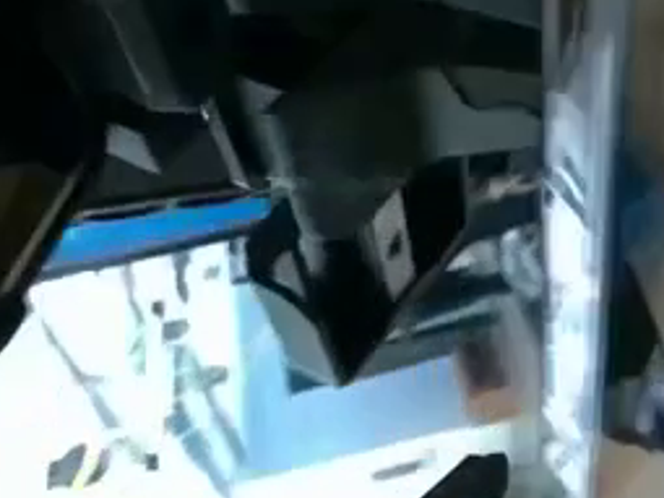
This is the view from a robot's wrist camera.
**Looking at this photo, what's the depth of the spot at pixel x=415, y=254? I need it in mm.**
Roughly 188 mm.

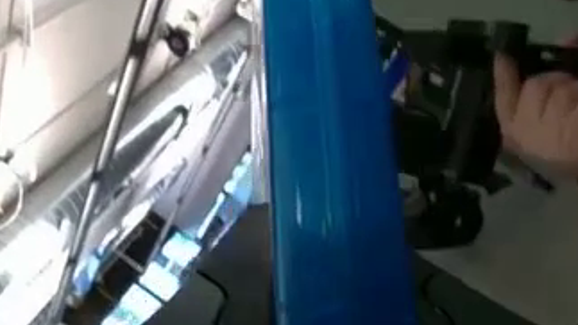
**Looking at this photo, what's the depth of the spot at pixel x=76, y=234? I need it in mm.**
Roughly 4516 mm.

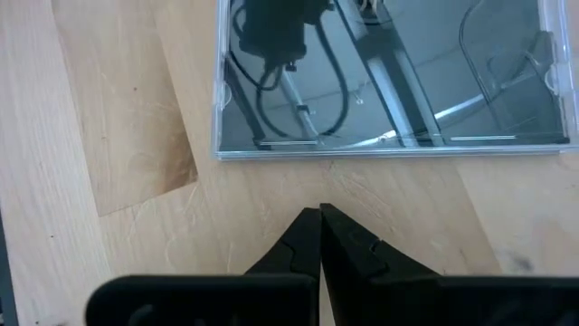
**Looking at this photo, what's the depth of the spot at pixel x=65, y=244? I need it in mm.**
Roughly 118 mm.

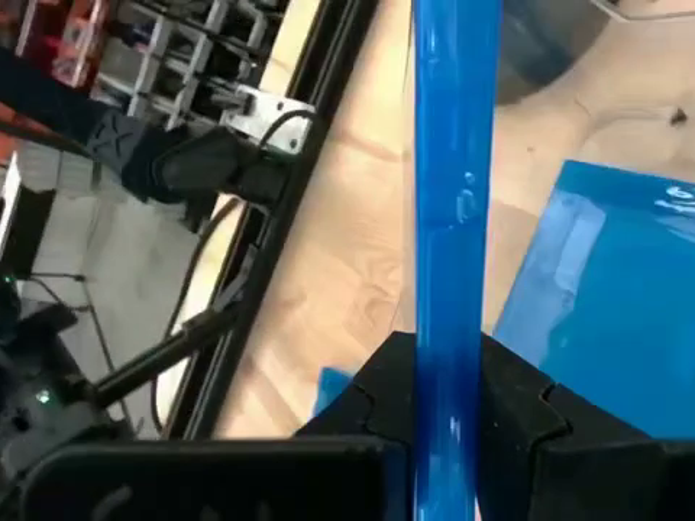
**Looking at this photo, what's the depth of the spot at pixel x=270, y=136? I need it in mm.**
Roughly 461 mm.

